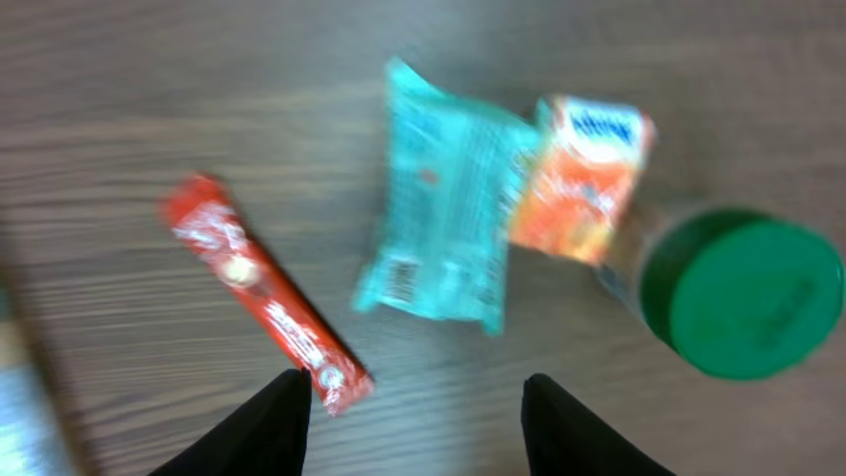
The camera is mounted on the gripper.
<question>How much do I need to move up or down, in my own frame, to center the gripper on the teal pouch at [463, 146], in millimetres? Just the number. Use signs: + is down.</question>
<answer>-27</answer>
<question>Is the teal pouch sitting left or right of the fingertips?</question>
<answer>right</answer>
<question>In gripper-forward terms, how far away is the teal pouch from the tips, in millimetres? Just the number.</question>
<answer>125</answer>
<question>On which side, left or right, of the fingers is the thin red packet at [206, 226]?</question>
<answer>left</answer>
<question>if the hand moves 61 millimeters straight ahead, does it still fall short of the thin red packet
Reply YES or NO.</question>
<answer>YES.</answer>
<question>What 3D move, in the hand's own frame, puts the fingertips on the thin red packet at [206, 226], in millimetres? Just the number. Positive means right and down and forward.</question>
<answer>-116, 20, 139</answer>
